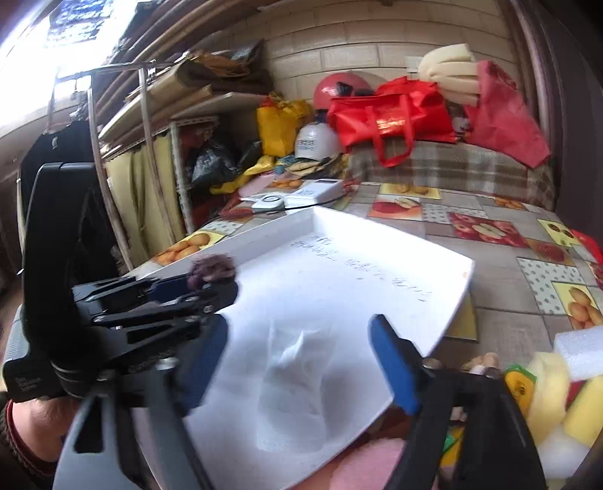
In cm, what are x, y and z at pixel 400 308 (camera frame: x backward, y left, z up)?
(-20.4, -9.7, -5.0)

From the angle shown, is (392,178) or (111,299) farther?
(392,178)

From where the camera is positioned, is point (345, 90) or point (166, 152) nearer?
point (345, 90)

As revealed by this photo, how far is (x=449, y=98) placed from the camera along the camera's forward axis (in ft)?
1.776

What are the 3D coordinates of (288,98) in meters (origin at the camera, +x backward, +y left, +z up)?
(-0.973, 0.053, 0.788)

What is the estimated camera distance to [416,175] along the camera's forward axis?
2.047ft

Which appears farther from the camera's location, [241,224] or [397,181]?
[397,181]

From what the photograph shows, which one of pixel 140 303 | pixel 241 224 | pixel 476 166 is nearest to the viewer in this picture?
pixel 140 303

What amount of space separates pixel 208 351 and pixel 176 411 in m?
0.034

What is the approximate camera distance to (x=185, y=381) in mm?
62

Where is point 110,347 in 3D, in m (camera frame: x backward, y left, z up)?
(-0.072, 0.083, -0.041)

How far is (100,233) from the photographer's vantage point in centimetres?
73.7

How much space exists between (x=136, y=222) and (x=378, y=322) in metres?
1.603

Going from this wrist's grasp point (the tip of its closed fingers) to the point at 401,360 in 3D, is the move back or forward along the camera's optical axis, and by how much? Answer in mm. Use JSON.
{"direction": "back", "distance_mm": 52}

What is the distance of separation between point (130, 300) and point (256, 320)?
0.383 feet

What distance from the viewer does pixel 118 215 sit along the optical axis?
70.2 centimetres

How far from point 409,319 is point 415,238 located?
0.096 m

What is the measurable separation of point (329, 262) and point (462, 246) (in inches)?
8.06

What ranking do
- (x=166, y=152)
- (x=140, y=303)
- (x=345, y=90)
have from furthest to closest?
(x=166, y=152) > (x=345, y=90) > (x=140, y=303)

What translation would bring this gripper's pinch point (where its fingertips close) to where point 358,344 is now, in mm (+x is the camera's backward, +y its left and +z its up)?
(-47, -48, -36)

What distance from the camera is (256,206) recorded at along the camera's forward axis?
47.3 centimetres

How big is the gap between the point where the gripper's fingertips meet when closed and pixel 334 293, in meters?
0.111

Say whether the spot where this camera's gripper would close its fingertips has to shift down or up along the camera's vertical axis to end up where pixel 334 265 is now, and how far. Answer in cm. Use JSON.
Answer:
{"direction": "up", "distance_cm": 2.5}

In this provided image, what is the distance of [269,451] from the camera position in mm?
106

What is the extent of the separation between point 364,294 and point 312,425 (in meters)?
0.142

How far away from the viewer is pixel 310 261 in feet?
0.961

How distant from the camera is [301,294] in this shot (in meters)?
0.240
